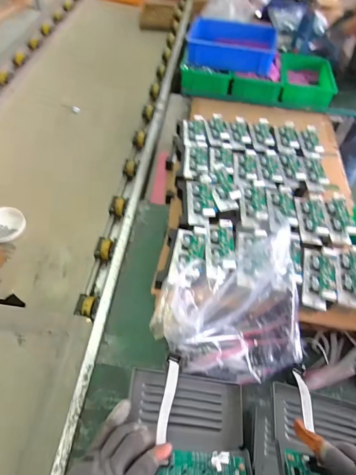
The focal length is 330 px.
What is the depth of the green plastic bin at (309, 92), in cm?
119.9
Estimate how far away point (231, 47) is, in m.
1.110
